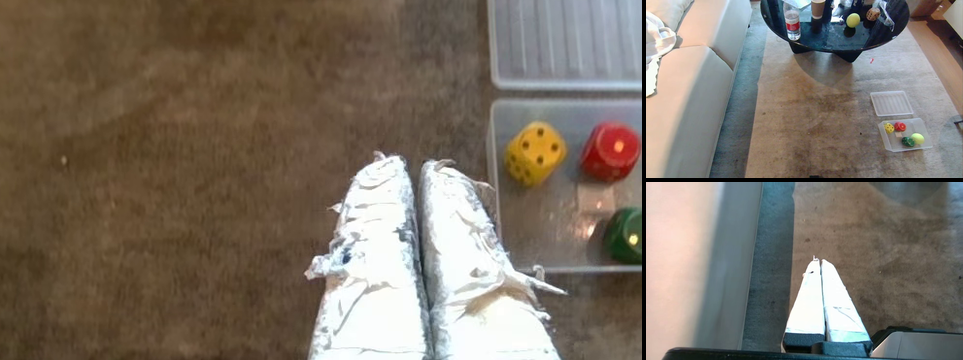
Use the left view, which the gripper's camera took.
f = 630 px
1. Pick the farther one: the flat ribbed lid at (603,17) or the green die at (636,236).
The flat ribbed lid
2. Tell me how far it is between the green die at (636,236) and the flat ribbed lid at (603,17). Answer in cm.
28.6 cm
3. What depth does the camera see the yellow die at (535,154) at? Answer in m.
0.660 m
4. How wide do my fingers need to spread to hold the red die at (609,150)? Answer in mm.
56 mm
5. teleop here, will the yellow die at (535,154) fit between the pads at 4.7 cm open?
No
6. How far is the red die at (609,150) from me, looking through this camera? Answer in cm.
66.5 cm
